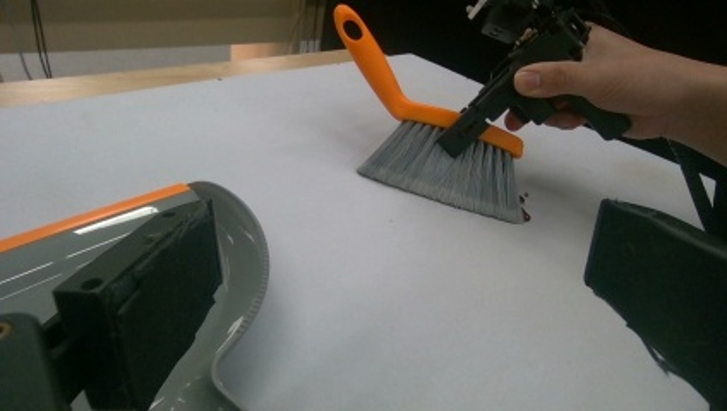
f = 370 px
- d(the brush @ (446, 154), the spot at (235, 329)): 227 millimetres
- d(the spot at (196, 283), the spot at (451, 268)): 203 millimetres
- d(the spot at (151, 233), the spot at (636, 115)): 345 millimetres
- d(the spot at (422, 384), the spot at (184, 26)): 1657 millimetres
- depth at the brush @ (446, 154): 323 millimetres
